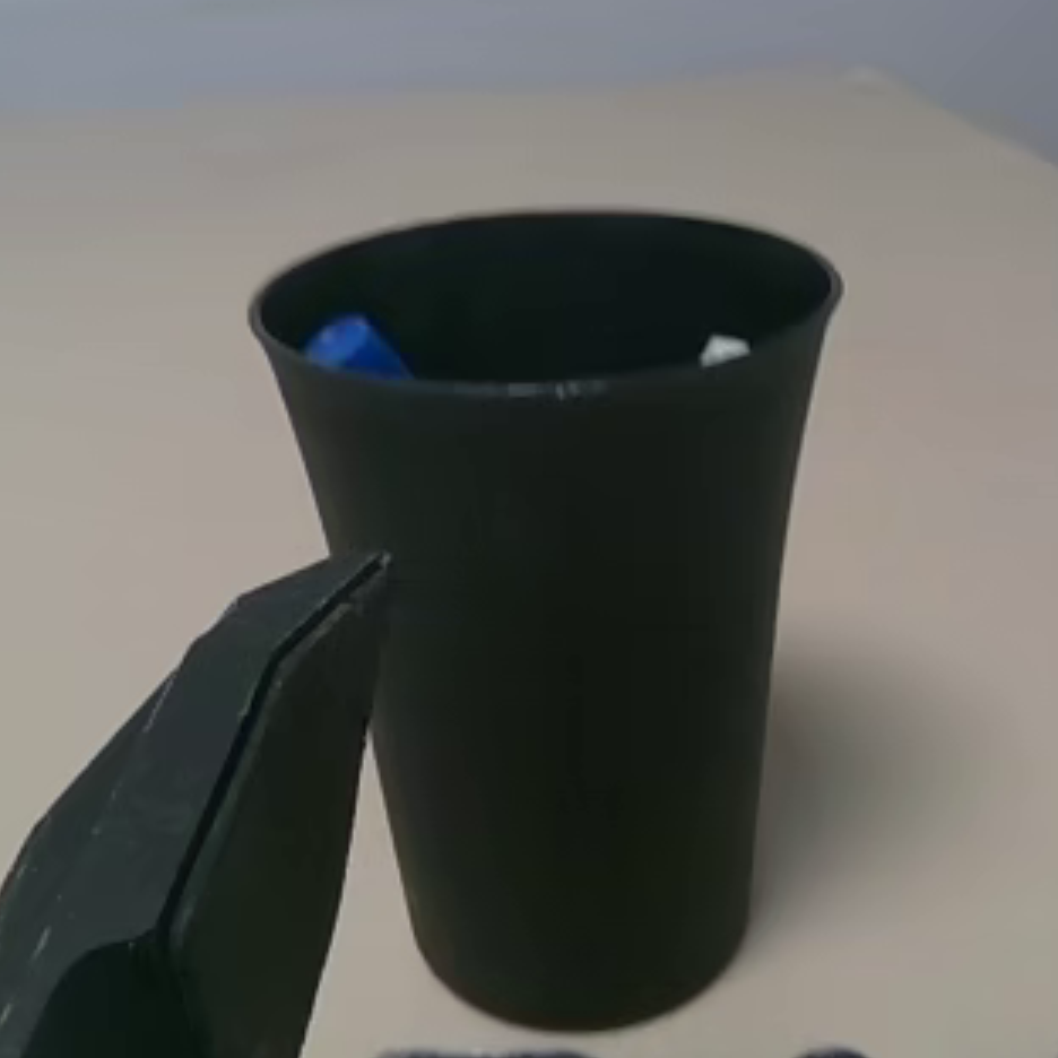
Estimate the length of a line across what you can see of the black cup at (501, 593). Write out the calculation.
True size ≈ 12.9 cm
Edge pixels: (444, 981), (558, 216)
Apparent size = √((558 - 444)² + (981 - 216)²) = 773 px
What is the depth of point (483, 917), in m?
0.206
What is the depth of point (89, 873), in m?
0.080
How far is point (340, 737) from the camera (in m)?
0.109
